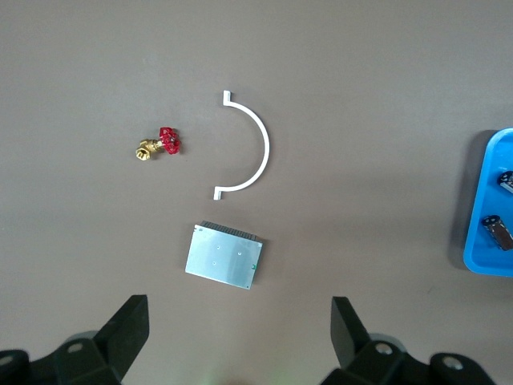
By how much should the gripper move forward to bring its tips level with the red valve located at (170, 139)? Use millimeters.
I'd say 397 mm.
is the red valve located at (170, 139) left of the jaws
Yep.
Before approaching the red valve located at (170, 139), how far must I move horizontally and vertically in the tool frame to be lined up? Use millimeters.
Go 148 mm to the left and 127 mm up.
